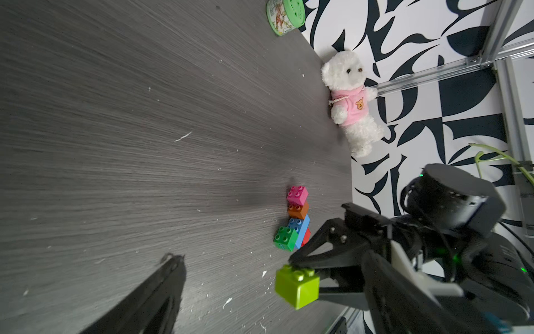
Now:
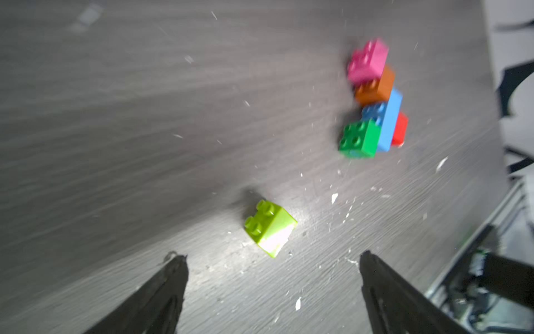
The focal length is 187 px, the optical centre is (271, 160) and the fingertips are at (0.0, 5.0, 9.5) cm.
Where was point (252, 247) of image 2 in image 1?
[211, 299]
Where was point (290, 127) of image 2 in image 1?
[253, 219]
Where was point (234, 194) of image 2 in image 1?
[213, 257]
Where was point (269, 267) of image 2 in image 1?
[215, 319]
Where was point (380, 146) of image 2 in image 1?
[296, 245]
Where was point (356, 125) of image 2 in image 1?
[287, 229]
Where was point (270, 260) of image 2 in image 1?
[218, 312]
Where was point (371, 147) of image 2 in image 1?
[292, 245]
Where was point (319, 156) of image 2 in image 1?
[263, 242]
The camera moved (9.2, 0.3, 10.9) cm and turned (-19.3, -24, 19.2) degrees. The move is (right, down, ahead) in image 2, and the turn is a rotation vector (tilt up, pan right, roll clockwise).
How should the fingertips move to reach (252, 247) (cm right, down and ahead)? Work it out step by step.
Match in image 1: (211, 299)
Lens distortion: small
Without the rotation = (211, 299) rotated by (19.3, 24, -19.2) degrees = (325, 216)
Shift in x = 325 - 252 = 73 px
Pixels from centre = 325 - 271 = 54 px
Depth = (focal length × move right - pixels from centre × move ahead) / shift = (187 × 9.2 - 54 × 10.9) / 73 = (1720.4 - 588.6) / 73 = 1131.8 / 73 = 15.5 cm
Right of the camera ≈ -1.6 cm
Down from the camera ≈ 6.7 cm
From the fingertips = (right, down, depth) - fingertips = (-1.6, 6.7, 15.5) - (0.0, 5.0, 9.5) = (-1.6, 1.7, 6.0) cm
Is that point where the fingertips would close? no
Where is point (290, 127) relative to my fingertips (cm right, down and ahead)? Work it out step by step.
Match in image 1: (253, 219)
Lens distortion: small
Without the rotation = (253, 219) rotated by (19.3, 24, -19.2) degrees = (342, 145)
Shift in x = 342 - 290 = 52 px
Pixels from centre = 342 - 271 = 71 px
Depth = (focal length × move right - pixels from centre × move ahead) / shift = (187 × 9.2 - 71 × 10.9) / 52 = (1720.4 - 773.9) / 52 = 946.5 / 52 = 18.2 cm
Right of the camera = (x - centre x) × depth / focal length = (290 - 271) × 18.2 / 187 = 1.8 cm
Down from the camera = (y - centre y) × depth / focal length = (127 - 160) × 18.2 / 187 = -3.2 cm
From the fingertips = (right, down, depth) - fingertips = (1.8, -3.2, 18.2) - (0.0, 5.0, 9.5) = (1.8, -8.2, 8.7) cm
Is that point where the fingertips would close? no
